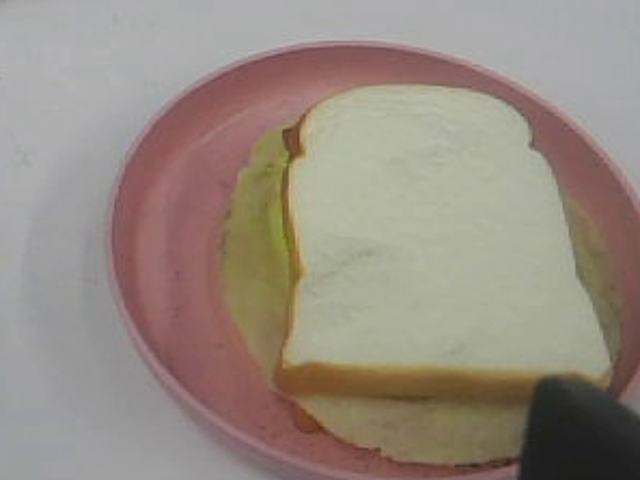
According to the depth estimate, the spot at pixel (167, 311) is 40.7 cm from the camera.
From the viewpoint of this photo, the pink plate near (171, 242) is 42.6 cm away.
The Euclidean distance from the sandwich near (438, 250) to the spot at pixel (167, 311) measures 10.5 cm.
